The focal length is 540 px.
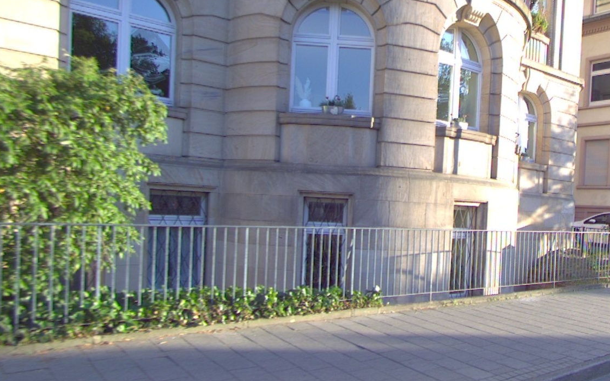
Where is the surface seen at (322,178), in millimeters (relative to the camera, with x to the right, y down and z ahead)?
(305, -189, 9014)

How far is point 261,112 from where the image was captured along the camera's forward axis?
30.7 feet

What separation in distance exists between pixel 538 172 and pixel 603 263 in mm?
3053

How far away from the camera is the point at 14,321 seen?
5.02m

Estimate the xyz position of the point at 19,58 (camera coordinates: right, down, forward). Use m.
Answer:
(-2.49, -1.12, 5.21)

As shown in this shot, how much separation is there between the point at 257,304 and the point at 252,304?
90 millimetres

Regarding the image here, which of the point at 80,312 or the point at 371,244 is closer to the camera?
the point at 80,312

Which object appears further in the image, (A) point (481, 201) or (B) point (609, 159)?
(B) point (609, 159)

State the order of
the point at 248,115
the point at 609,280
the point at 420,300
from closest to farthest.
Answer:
the point at 420,300, the point at 248,115, the point at 609,280

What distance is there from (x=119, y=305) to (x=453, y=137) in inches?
252

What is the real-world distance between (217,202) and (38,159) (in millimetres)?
4698

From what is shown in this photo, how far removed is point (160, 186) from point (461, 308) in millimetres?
5261

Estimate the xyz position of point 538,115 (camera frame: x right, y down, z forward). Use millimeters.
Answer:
(6905, -2155, 15431)

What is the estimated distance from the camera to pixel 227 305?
5.86 metres

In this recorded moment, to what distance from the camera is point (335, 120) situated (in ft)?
29.7

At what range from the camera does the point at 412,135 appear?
30.2 ft

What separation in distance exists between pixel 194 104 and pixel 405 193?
388 centimetres

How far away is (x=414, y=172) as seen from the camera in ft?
30.1

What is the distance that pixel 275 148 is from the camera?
930 centimetres

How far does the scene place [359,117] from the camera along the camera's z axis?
908 cm

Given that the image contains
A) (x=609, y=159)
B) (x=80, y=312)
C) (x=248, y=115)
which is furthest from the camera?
(x=609, y=159)

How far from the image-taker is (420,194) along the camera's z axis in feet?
30.1

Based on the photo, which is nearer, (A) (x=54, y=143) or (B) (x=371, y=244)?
(A) (x=54, y=143)
